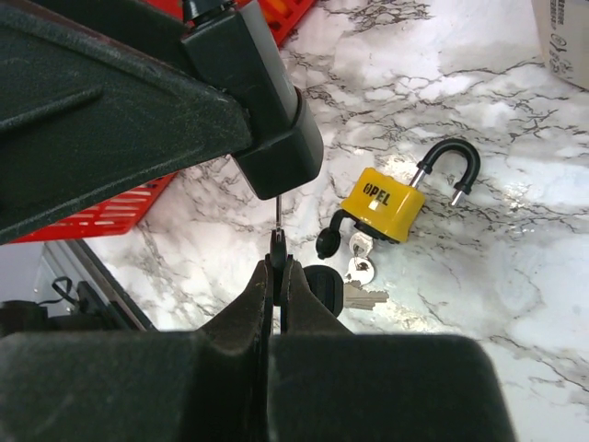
In three-dimensional space, how far apart are the yellow padlock at [381, 203] and the key at [279, 247]? Measure in centimeters. No need to be exact. Digits only.
11
what is distance of the yellow padlock at [381, 203] to the camera
Measure in centimeters. No need to be exact. Digits only.
23
Given the spot at [266, 188] and the spot at [217, 203], return the one farther from the camera.
spot at [217, 203]
The key at [279, 247]: less than 6 centimetres from camera? Answer yes or no.
no
Measured from the camera, is the spot at [301, 372] farther than the spot at [60, 111]? Answer yes or no.
no
how far away is the spot at [428, 17] from the camera in this shot
Measure in centimeters. No need to be exact. Digits only.
25
Depth estimate for the spot at [257, 184], please. Measure in centimeters. No need to be exact. Digits only.
10
From the camera, how far is the spot at [411, 409]? Measure in centimeters. No need to be exact. Digits only.
3
